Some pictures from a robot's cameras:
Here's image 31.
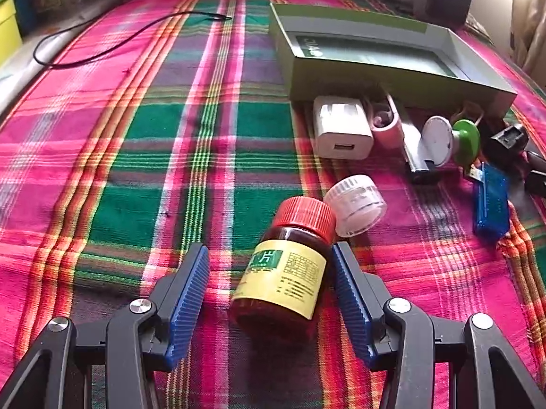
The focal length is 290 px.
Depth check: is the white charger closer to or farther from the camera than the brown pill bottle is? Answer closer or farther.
farther
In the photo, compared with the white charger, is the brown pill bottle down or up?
down
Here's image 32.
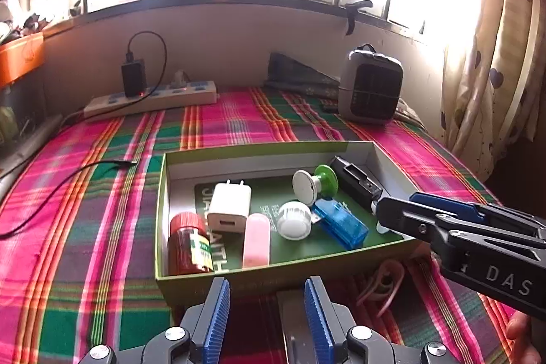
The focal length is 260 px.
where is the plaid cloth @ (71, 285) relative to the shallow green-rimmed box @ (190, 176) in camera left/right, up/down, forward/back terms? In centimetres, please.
left by 7.9 cm, down by 9.7 cm, back by 9.6 cm
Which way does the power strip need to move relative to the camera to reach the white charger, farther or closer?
closer
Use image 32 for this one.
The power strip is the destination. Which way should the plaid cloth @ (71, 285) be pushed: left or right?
right
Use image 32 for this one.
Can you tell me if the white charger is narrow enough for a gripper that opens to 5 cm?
yes
